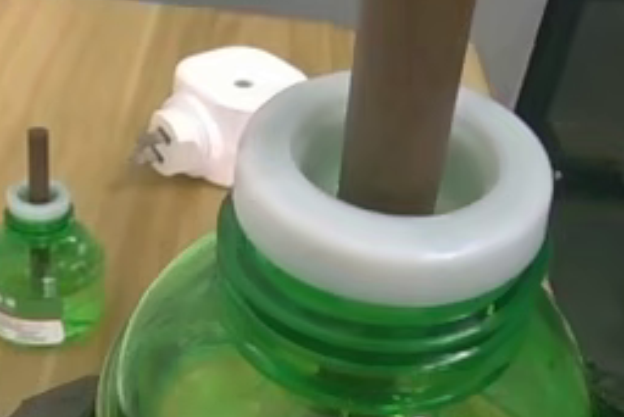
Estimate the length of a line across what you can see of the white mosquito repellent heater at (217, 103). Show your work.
Real size ≈ 6.9 cm
Opposite edges: (168, 176), (255, 50)
Size in pixels = √((255 − 168)² + (176 − 50)²) = 153 px
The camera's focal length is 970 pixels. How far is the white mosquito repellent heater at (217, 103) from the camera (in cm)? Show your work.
Depth = focal length × real size ÷ size in pixels = 970 × 6.9 ÷ 153 = 43.7 cm
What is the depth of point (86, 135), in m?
0.455
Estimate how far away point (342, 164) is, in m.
0.070
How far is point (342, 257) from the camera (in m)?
0.060
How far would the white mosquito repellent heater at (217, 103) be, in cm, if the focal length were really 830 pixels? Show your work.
Depth = focal length × real size ÷ size in pixels = 830 × 6.9 ÷ 153 = 37.4 cm
